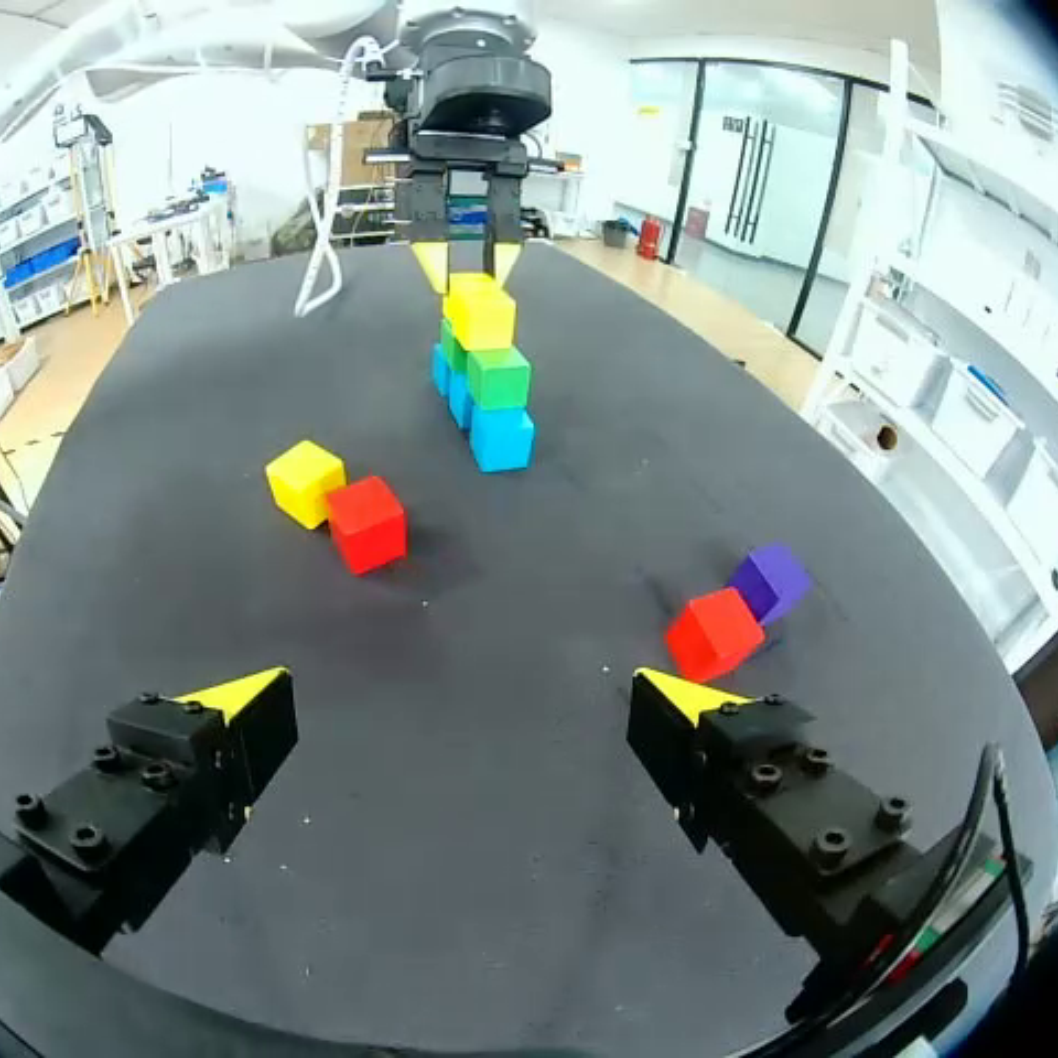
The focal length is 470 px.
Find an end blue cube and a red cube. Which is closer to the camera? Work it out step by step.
End blue cube: at (501, 435), depth ≈ 26.5 cm
Red cube: at (364, 512), depth ≈ 20.7 cm
Depths: 20.7 < 26.5
Closer: red cube
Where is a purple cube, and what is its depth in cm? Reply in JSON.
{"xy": [770, 578], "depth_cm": 19.6}
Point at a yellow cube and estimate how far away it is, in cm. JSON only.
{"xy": [305, 472], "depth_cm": 22.2}
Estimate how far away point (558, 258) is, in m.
0.664
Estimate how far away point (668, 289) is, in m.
2.959
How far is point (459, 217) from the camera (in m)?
3.223
